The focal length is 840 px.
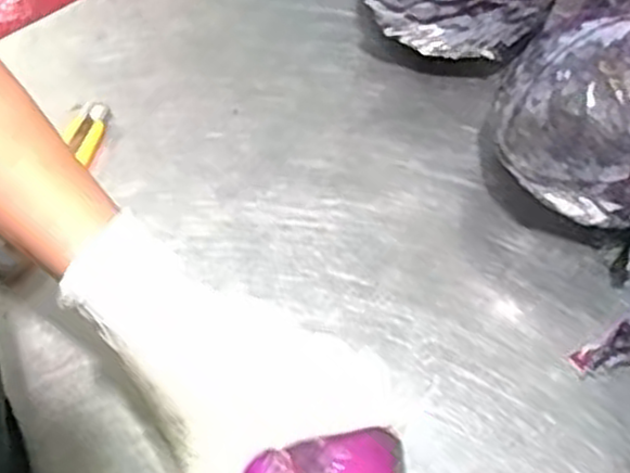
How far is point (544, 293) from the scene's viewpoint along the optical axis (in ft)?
1.952

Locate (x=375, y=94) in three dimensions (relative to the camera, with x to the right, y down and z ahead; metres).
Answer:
(0.046, -0.113, 0.673)

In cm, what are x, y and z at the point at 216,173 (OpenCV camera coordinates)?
(-7.5, -4.8, 62.3)

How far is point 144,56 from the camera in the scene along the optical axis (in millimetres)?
669

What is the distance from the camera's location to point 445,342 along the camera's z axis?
0.569 meters

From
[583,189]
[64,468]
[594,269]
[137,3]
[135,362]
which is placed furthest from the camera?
[137,3]

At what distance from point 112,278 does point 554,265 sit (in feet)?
1.115

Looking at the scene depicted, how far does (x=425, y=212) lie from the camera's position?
2.036ft

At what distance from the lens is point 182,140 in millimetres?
634

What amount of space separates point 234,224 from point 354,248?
8.6cm

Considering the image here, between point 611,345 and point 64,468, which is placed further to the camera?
point 611,345

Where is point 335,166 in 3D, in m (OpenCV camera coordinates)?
(0.013, -0.053, 0.634)

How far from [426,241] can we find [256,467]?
25.9 centimetres

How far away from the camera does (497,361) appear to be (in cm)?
56.5

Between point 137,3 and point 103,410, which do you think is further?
point 137,3

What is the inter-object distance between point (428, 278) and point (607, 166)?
13.5cm

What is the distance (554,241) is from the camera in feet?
2.015

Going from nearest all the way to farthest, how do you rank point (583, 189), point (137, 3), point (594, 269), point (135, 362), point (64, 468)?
point (135, 362) < point (64, 468) < point (583, 189) < point (594, 269) < point (137, 3)

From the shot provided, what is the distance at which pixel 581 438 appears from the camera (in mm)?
543

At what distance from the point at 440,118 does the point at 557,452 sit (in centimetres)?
25.9

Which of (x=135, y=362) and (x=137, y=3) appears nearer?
(x=135, y=362)

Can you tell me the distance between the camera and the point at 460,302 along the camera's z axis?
0.585 m

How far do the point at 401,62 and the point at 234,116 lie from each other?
0.483 ft
